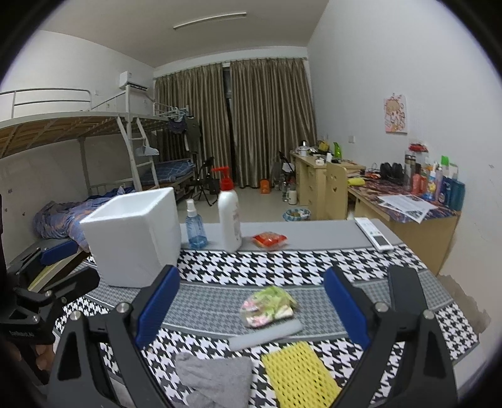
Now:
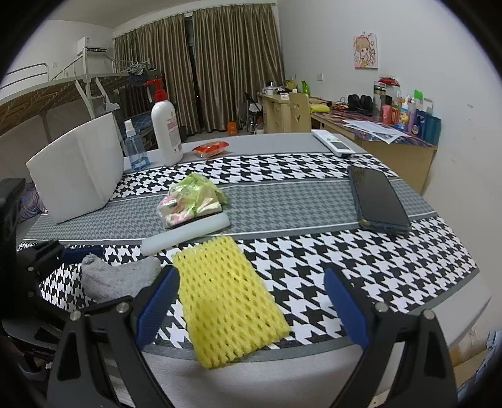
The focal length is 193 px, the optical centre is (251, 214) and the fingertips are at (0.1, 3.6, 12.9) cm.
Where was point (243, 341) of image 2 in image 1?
out of view
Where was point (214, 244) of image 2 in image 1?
[295, 348]
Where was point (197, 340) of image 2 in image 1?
out of view
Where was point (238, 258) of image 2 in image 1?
[313, 358]
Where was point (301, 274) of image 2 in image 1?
[353, 365]
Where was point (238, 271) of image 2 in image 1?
[315, 368]
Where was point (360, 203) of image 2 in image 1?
[397, 306]
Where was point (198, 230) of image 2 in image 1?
[278, 334]
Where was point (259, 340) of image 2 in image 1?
out of view
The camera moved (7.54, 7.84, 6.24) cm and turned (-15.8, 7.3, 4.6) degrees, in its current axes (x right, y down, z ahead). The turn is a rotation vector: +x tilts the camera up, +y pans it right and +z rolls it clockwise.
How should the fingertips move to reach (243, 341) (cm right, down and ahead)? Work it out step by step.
Match in image 1: out of view, so can't triangulate
Depth by eye ≈ 11.0 cm
Right of the camera ≈ -0.5 cm
Down from the camera ≈ 8.6 cm
Offset = (right, down, depth) − fingertips = (-0.5, 8.6, 11.0) − (0.1, 3.6, 12.9) = (-0.6, 5.0, -1.9) cm
Between the fingers? no
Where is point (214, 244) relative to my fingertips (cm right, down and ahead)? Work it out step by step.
Match in image 1: (295, 348)
Lens distortion: too large to triangulate
Depth by eye ≈ 18.4 cm
Right of the camera = (x − centre x) × depth ÷ focal length = (214 − 251) × 18.4 ÷ 193 = -3.5 cm
Down from the camera = (y − centre y) × depth ÷ focal length = (244 − 214) × 18.4 ÷ 193 = 2.9 cm
Offset = (right, down, depth) − fingertips = (-3.5, 2.9, 18.4) − (0.1, 3.6, 12.9) = (-3.6, -0.7, 5.5) cm
Between the fingers? no
